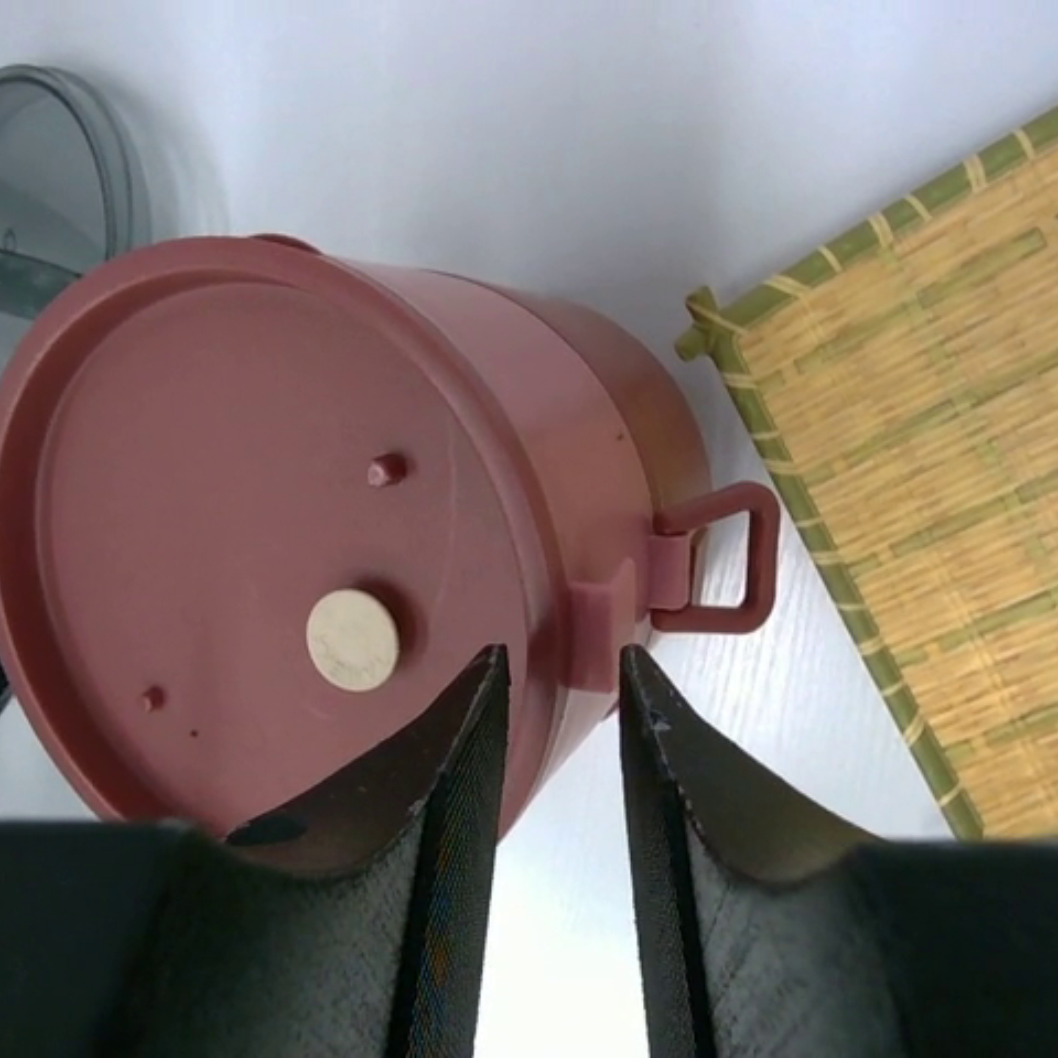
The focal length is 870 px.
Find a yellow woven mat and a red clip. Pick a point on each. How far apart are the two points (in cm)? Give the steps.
Yellow woven mat: at (1021, 419), depth ~ 26.6 cm
Red clip: at (596, 633), depth ~ 15.3 cm
Offset in the image plane ~ 14.4 cm
Depth offset = 26.6 - 15.3 = 11.3 cm
Total distance = sqrt(offset in the image plane**2 + depth offset**2) = sqrt(14.4**2 + 11.3**2) = 18.3 cm
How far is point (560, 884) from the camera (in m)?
0.361
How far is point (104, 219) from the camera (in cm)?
33.4
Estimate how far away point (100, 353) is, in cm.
18.4
